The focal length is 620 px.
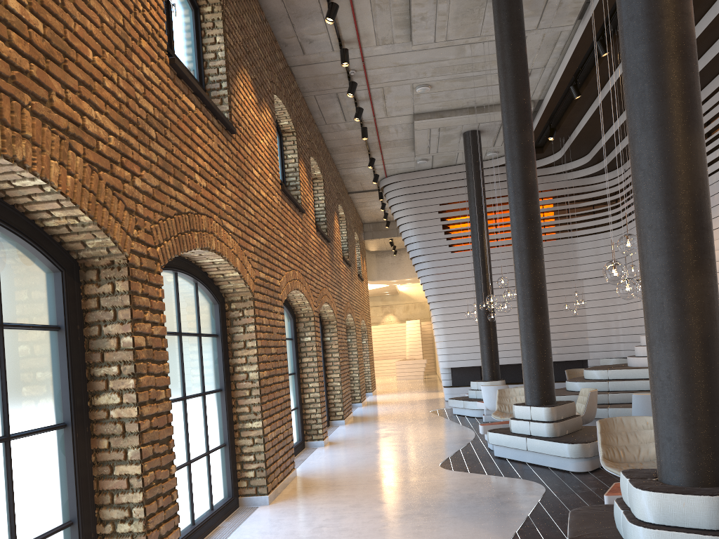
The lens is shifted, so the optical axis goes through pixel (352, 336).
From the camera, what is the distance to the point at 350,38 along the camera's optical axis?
9.12 meters

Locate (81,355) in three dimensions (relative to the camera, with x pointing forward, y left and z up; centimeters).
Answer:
(374, 164, -12)

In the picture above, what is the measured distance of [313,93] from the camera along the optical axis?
1094cm

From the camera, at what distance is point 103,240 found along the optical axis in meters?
3.58

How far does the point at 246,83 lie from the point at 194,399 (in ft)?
12.1

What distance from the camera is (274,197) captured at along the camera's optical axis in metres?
8.03

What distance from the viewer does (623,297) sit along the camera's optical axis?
4751mm

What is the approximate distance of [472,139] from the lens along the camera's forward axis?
514 inches

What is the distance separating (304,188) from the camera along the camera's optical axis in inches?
408

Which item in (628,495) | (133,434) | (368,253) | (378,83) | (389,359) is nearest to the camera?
(628,495)

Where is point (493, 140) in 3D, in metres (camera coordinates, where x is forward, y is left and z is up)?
(13.86, -3.17, 4.38)

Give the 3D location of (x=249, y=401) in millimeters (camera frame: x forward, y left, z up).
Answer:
(6578, 1091, -687)

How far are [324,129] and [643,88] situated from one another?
10062 mm

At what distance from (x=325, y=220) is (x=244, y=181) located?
6.33 meters

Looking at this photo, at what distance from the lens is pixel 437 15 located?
8.38m

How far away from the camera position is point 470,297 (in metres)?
16.3

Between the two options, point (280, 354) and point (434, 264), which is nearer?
point (280, 354)

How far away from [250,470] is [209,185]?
299cm

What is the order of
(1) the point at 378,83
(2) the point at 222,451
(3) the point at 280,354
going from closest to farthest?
(2) the point at 222,451, (3) the point at 280,354, (1) the point at 378,83

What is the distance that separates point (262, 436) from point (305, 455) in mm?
3183

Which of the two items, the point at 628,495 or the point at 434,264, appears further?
the point at 434,264

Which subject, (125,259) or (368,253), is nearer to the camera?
(125,259)

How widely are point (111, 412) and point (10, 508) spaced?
0.82 metres
